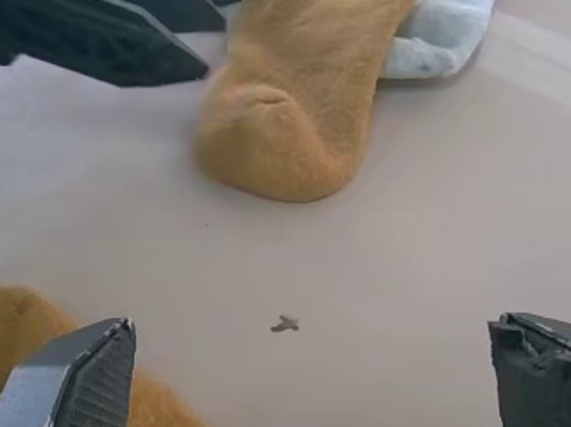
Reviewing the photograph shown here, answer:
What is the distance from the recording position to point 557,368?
8.1 cm

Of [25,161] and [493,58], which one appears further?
[493,58]

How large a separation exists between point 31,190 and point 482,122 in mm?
187

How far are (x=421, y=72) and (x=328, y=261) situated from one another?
11.2 centimetres

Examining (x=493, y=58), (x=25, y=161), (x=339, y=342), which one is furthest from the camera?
(x=493, y=58)

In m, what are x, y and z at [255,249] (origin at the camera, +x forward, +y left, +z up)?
(0.245, 0.011, -0.013)

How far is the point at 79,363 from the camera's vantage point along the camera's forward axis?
8.0cm

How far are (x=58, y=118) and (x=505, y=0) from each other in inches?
9.69

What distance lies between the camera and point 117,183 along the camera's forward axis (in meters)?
0.27

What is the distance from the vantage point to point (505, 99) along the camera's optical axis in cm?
32.1

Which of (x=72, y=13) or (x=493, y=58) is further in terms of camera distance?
(x=493, y=58)

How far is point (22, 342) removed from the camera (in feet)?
0.63

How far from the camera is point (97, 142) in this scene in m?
0.29

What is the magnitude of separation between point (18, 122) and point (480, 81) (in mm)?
206

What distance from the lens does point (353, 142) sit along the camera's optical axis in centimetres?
27.9

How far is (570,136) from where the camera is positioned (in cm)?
30.0

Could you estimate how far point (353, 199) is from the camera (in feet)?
0.87

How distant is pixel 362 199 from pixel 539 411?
0.605 feet

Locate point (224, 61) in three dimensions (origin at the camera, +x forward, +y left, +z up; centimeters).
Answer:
(33.7, 2.9, 7.1)

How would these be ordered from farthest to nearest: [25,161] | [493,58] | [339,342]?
[493,58] → [25,161] → [339,342]

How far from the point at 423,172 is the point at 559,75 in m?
0.10

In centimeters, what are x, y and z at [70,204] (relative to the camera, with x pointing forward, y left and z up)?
(25.8, 8.0, 0.3)

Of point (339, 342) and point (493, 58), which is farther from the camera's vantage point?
point (493, 58)
